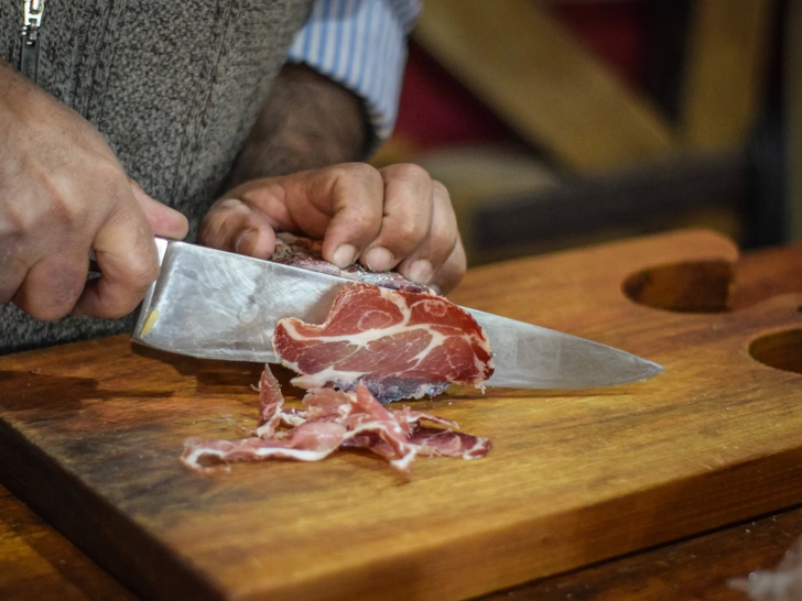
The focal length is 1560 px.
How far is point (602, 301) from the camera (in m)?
0.734
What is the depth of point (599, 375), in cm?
62.6
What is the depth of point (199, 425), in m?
0.587
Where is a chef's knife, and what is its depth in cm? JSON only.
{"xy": [277, 292], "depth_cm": 61.6}
